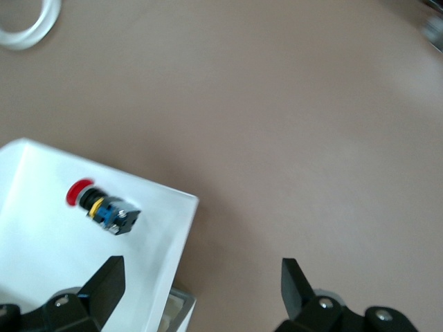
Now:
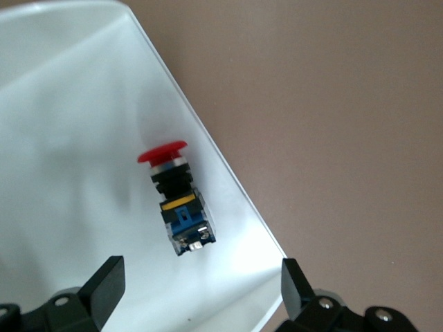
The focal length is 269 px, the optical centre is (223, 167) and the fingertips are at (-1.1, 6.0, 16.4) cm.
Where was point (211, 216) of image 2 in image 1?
[131, 205]
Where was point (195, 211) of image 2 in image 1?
[108, 206]
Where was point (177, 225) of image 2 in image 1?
[104, 220]
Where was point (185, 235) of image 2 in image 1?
[111, 222]
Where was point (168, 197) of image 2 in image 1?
[89, 209]
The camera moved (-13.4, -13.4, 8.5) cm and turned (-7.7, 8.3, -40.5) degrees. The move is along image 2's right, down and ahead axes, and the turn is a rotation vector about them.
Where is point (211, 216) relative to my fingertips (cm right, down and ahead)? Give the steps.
In image 1: (131, 205)
Lens distortion: small
Corrected for the turn = (131, 205) rotated by (7.7, -8.3, 40.5) degrees = (97, 85)
Parallax in y = 85 − 216 = -131 px
Pixels from centre = 85 − 167 = -82 px
Depth = (focal length × move down − pixels from centre × move ahead) ÷ parallax = (269 × (-13.4) − (-82) × 8.5) ÷ (-131) = (-3604.6 − (-697)) ÷ (-131) = -2907.6 ÷ (-131) = 22.2 cm
Right of the camera = (x − centre x) × depth ÷ focal length = (211 − 223) × 22.2 ÷ 269 = -1.0 cm
Down from the camera = (y − centre y) × depth ÷ focal length = (216 − 167) × 22.2 ÷ 269 = 4.0 cm
Offset = (right, down, depth) − fingertips = (-1.0, 4.0, 22.2) − (-1.1, 6.0, 16.4) = (0.1, -2.0, 5.8) cm
Between the fingers? no
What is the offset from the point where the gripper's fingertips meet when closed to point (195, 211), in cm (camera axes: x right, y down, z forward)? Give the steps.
In image 1: (108, 206)
Lens distortion: small
Corrected for the turn = (108, 206) rotated by (7.7, -8.3, 40.5) degrees = (75, 69)
Parallax in y = 69 − 211 = -142 px
Pixels from centre = 69 − 167 = -98 px
Depth = (focal length × move down − pixels from centre × move ahead) ÷ parallax = (269 × (-13.4) − (-98) × 8.5) ÷ (-142) = (-3604.6 − (-833)) ÷ (-142) = -2771.6 ÷ (-142) = 19.5 cm
Right of the camera = (x − centre x) × depth ÷ focal length = (195 − 223) × 19.5 ÷ 269 = -2.0 cm
Down from the camera = (y − centre y) × depth ÷ focal length = (211 − 167) × 19.5 ÷ 269 = 3.2 cm
Offset = (right, down, depth) − fingertips = (-2.0, 3.2, 19.5) − (-1.1, 6.0, 16.4) = (-0.9, -2.8, 3.1) cm
Between the fingers? no
